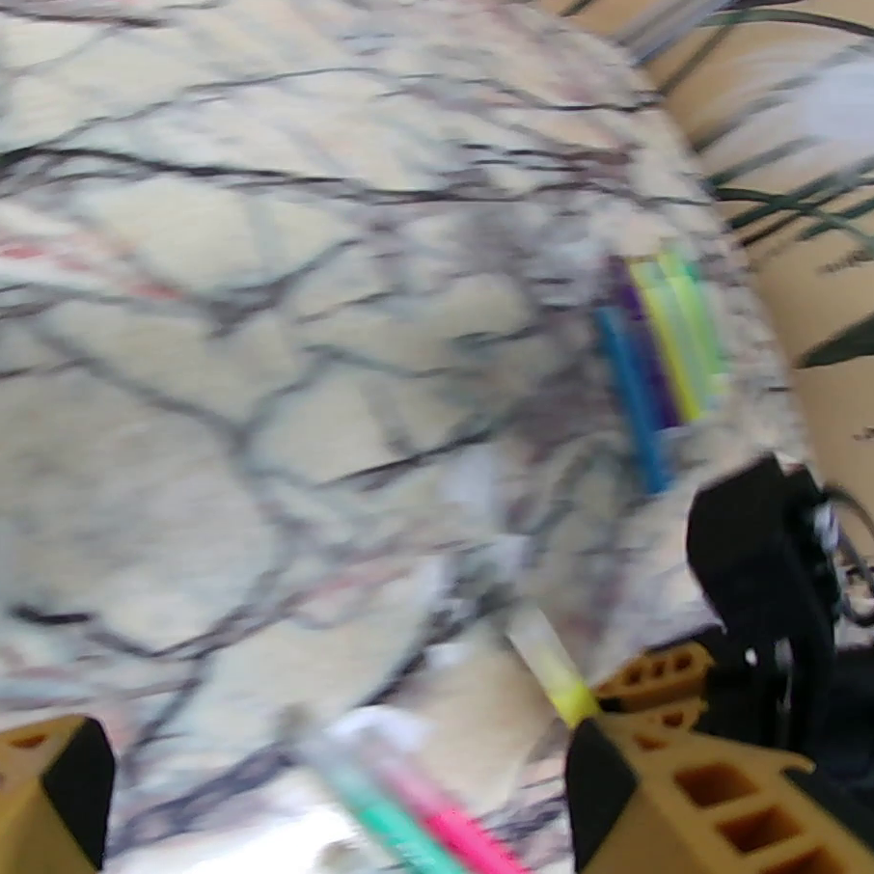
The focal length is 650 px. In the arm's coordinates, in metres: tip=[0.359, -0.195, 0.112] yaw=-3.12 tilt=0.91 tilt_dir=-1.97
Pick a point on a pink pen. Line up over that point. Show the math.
Pink pen: pixel (434, 808)
Spot straight below the gripper: (147, 691)
Error right in the picture ≈ 0.100 m
Error up in the picture ≈ -0.047 m
Picture right, in the arm's axes = (cos(yaw), sin(yaw)) = (cos(-3.12), sin(-3.12)) = (-1.000, -0.022)
Picture up, in the arm's axes = (-sin(yaw), cos(yaw)) = (0.022, -1.000)
Move = error right * picture right + error up * picture up = 0.100 * (-1.000, -0.022) + (-0.047) * (0.022, -1.000) = (-0.101, 0.045) m
New position = tip + move = (0.359, -0.195) + (-0.101, 0.045) = (0.258, -0.150) m
Length of the move = sqrt((-0.101)^2 + 0.045^2) = 0.111 m
Lined up before the move (within 0.02 m)? 0.111 >= 0.02, so no
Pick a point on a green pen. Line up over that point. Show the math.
Green pen: pixel (374, 812)
Spot straight below the gripper: (147, 691)
Error right in the picture ≈ 0.074 m
Error up in the picture ≈ -0.045 m
Picture right, in the arm's axes = (cos(yaw), sin(yaw)) = (cos(-3.12), sin(-3.12)) = (-1.000, -0.022)
Picture up, in the arm's axes = (-sin(yaw), cos(yaw)) = (0.022, -1.000)
Move = error right * picture right + error up * picture up = 0.074 * (-1.000, -0.022) + (-0.045) * (0.022, -1.000) = (-0.075, 0.043) m
New position = tip + move = (0.359, -0.195) + (-0.075, 0.043) = (0.284, -0.152) m
Length of the move = sqrt((-0.075)^2 + 0.043^2) = 0.086 m
Lined up before the move (within 0.02 m)? 0.086 >= 0.02, so no
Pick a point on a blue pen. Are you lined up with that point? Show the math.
Blue pen: pixel (614, 345)
Spot straight below the gripper: (147, 691)
Error right in the picture ≈ 0.250 m
Error up in the picture ≈ 0.176 m
Picture right, in the arm's axes = (cos(yaw), sin(yaw)) = (cos(-3.12), sin(-3.12)) = (-1.000, -0.022)
Picture up, in the arm's axes = (-sin(yaw), cos(yaw)) = (0.022, -1.000)
Move = error right * picture right + error up * picture up = 0.250 * (-1.000, -0.022) + 0.176 * (0.022, -1.000) = (-0.246, -0.181) m
New position = tip + move = (0.359, -0.195) + (-0.246, -0.181) = (0.113, -0.376) m
Length of the move = sqrt((-0.246)^2 + (-0.181)^2) = 0.305 m
Lined up (within 0.02 m)? 0.305 >= 0.02, so no
